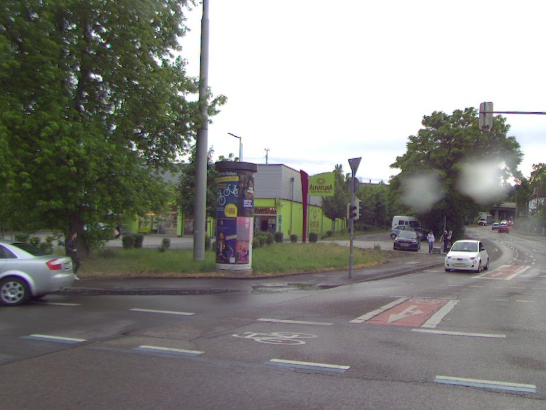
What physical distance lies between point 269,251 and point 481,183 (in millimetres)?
35142

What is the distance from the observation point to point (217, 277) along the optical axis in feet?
56.9

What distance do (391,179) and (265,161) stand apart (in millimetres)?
13466

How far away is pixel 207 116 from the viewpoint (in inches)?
833

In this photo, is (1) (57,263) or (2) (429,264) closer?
(1) (57,263)

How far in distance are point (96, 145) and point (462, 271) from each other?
668 inches

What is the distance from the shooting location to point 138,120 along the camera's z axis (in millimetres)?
20937

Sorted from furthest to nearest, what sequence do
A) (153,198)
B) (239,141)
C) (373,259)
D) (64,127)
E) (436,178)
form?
(436,178) → (239,141) → (373,259) → (153,198) → (64,127)

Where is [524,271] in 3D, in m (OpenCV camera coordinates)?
(11.54, 2.90, 21.83)

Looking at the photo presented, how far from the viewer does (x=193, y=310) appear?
9.75m

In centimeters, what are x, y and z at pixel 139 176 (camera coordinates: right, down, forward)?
(-527, -106, 2082)

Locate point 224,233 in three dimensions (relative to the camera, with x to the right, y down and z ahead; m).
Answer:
(-1.73, 1.03, 18.83)

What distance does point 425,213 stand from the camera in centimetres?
5240

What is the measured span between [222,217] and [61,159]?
5.83 m

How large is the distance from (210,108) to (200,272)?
25.3 feet

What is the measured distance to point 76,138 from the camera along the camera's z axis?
1615cm

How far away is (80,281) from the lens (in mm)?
12151

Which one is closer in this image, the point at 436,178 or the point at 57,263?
the point at 57,263

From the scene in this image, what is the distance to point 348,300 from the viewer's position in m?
11.7

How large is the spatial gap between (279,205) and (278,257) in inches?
1258

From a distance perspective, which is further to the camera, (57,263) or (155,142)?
(155,142)

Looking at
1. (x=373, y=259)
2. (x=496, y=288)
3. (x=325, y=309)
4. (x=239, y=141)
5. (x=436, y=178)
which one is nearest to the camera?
(x=325, y=309)

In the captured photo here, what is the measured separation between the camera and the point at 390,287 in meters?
15.0
